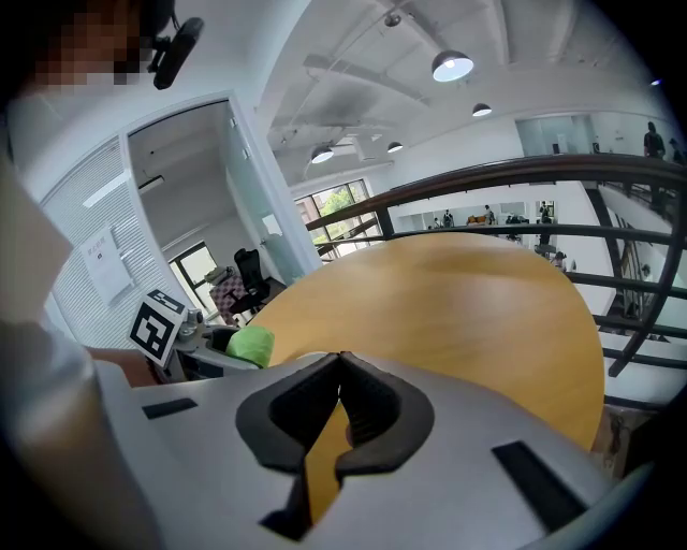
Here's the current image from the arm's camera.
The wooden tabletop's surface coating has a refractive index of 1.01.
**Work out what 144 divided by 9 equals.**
144 divided by 9 equals 16.

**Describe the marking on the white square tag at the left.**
A black-and-white blocky marker pattern

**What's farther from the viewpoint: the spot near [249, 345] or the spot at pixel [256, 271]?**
The spot at pixel [256, 271].

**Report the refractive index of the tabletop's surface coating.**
The coating's refractive index is 1.01.

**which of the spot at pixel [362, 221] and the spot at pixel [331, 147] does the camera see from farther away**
The spot at pixel [362, 221].

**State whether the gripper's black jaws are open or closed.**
The jaws look closed, with their tips touching.

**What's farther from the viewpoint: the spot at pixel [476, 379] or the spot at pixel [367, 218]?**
The spot at pixel [367, 218].

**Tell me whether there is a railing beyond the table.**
Yes, a dark railing

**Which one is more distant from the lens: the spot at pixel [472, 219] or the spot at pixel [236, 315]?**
The spot at pixel [472, 219].

